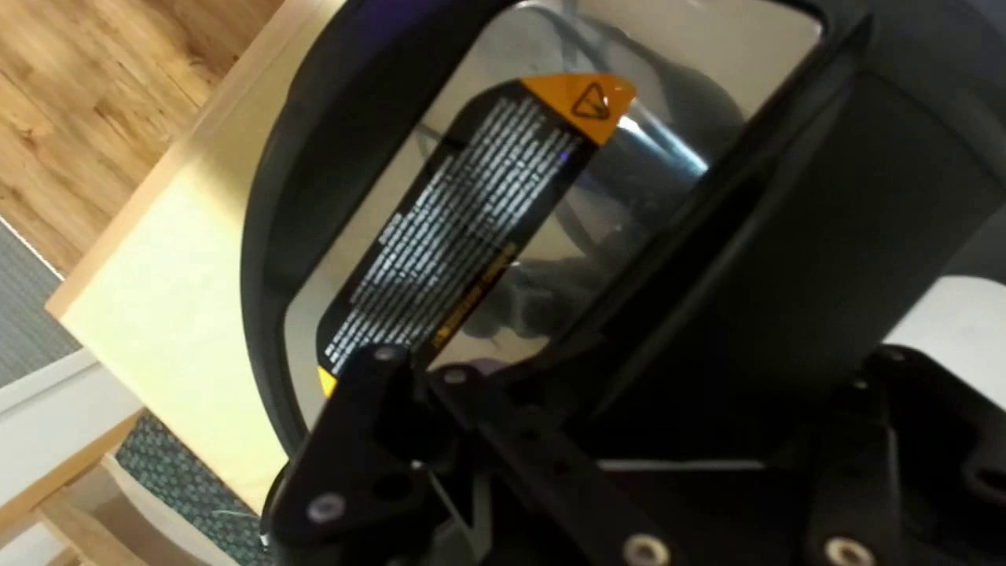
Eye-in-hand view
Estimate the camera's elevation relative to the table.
42.6 cm
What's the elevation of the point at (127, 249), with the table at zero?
0.0 cm
